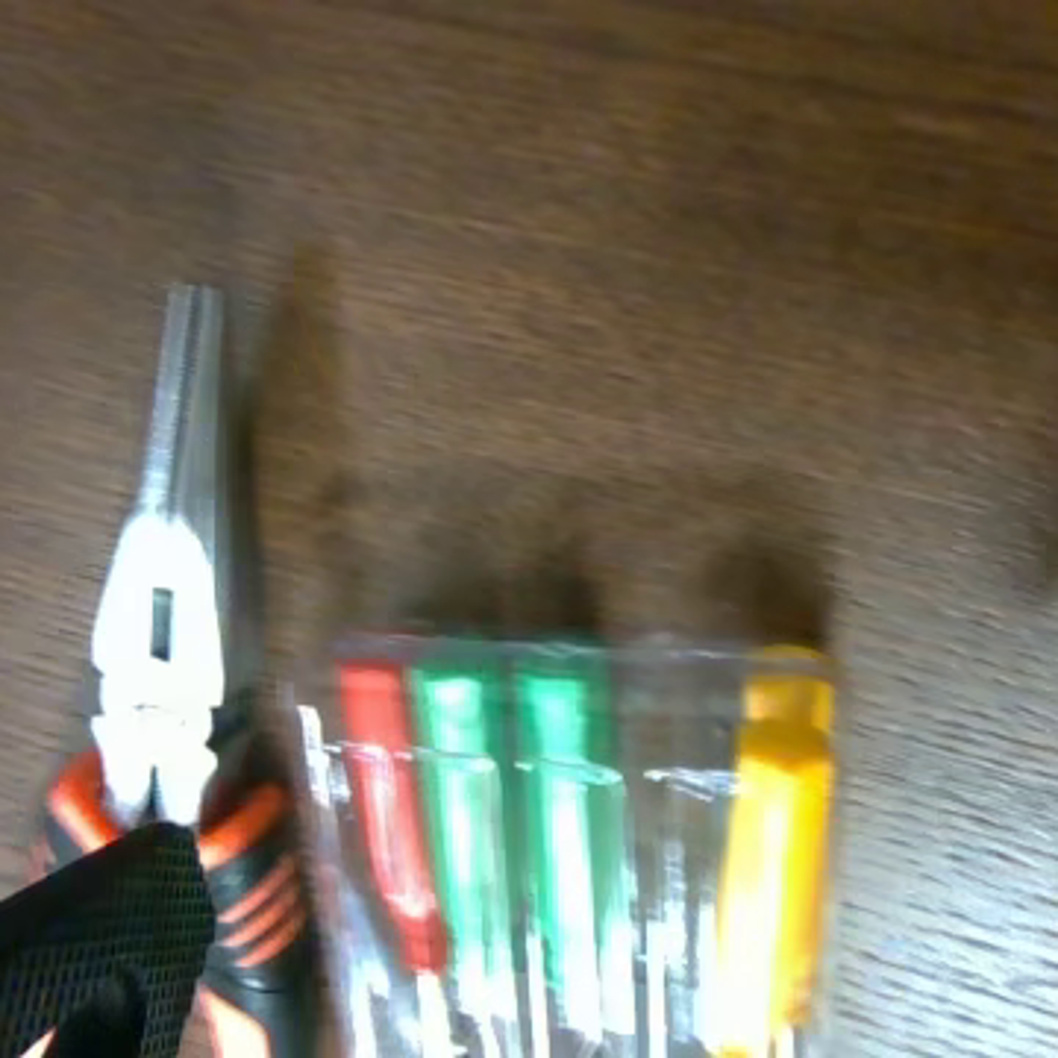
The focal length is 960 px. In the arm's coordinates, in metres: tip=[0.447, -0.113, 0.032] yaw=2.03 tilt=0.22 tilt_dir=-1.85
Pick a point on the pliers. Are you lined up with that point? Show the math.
Pliers: at (177, 765)
Where the gripper would land: (701, 720)
Error right in the picture ≈ -0.077 m
Error up in the picture ≈ -0.013 m
Picture right, in the arm's axes = (cos(yaw), sin(yaw)) = (cos(2.03), sin(2.03)) = (-0.443, 0.896)
Picture up, in the arm's axes = (-sin(yaw), cos(yaw)) = (-0.896, -0.443)
Move = error right × picture right + error up × picture up = -0.077 × (-0.443, 0.896) + (-0.013) × (-0.896, -0.443) = (0.046, -0.063) m
Target = tip + move = (0.447, -0.113) + (0.046, -0.063) = (0.493, -0.176) m
Distance to move = √(0.046² + (-0.063)²) = 0.078 m
Lined up (within 0.02 m)? 0.078 ≥ 0.02, so no
